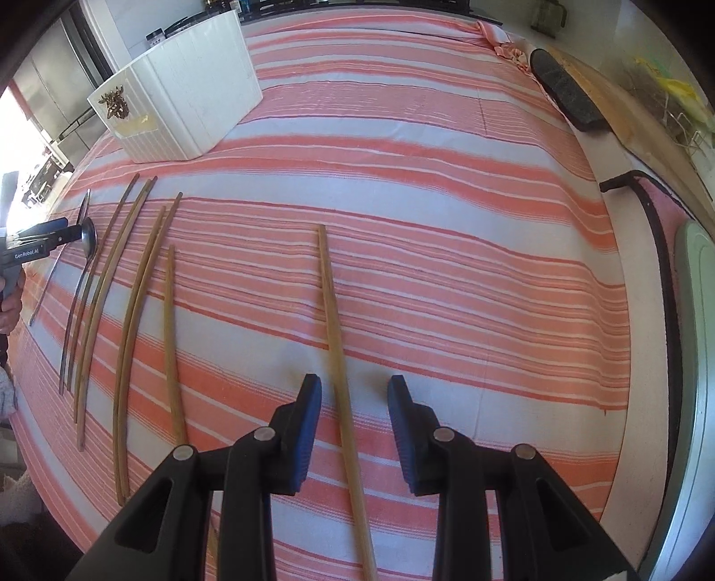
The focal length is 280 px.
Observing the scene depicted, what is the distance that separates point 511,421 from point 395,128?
217 mm

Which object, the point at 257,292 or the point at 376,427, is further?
the point at 257,292

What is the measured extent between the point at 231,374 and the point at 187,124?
0.212 metres

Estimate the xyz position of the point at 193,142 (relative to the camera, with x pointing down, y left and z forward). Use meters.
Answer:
(-0.152, 0.145, 0.185)

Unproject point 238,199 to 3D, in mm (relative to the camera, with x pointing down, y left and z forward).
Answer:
(-78, 81, 172)

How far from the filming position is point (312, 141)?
18.7cm

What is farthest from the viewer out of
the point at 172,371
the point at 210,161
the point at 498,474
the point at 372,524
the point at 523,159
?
the point at 210,161

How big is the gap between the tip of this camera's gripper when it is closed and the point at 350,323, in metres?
0.030

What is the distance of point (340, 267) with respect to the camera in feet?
0.483

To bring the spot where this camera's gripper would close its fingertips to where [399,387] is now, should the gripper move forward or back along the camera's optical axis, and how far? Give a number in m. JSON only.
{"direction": "back", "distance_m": 0.021}

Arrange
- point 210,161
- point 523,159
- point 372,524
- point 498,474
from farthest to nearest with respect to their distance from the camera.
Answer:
point 210,161 > point 523,159 > point 372,524 > point 498,474

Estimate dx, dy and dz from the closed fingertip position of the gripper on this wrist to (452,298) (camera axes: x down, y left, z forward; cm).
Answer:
(-4.2, -5.0, 0.6)

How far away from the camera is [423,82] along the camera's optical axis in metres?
0.214

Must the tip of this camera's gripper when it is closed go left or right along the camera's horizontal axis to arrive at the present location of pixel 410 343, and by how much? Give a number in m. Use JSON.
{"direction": "right", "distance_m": 0.027}

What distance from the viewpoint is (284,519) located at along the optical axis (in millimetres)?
104

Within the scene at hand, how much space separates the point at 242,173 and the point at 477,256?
17.8cm

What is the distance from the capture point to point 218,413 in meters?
0.126

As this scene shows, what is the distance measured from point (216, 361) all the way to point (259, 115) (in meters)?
0.236

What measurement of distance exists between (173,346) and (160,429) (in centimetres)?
5.2

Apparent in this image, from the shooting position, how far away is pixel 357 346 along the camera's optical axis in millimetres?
132

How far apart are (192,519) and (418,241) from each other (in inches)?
6.24

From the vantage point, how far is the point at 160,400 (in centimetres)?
12.9

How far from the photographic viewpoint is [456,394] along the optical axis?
0.392 feet

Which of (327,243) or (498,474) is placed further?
(327,243)

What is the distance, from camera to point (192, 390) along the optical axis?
0.428ft

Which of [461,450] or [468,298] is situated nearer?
[461,450]

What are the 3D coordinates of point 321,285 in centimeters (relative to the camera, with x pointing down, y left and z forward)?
(-1.2, 1.6, 14.5)
